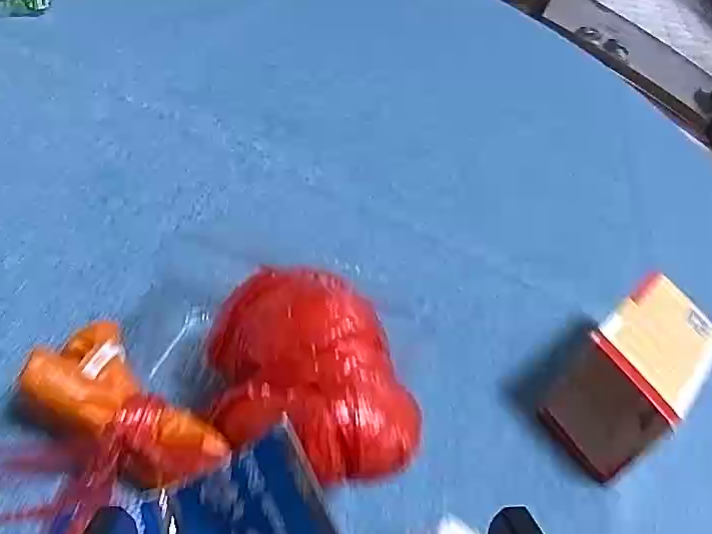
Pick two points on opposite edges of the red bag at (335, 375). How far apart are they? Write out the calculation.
Physical span ≈ 5.2 cm
Edge pixels: (225, 377), (396, 375)
Span in the image = sqrt((396 - 225)^2 + (377 - 375)^2) = 171 px
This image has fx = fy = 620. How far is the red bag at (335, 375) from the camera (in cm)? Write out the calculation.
Depth = focal length * physical span / span in the image = 620 * 5.2 / 171 = 18.9 cm
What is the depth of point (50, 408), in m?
0.16
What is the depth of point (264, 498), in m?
0.15
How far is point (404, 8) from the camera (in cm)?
45.8
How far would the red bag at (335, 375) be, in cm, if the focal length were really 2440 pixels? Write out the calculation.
Depth = focal length * physical span / span in the image = 2440 * 5.2 / 171 = 74.2 cm
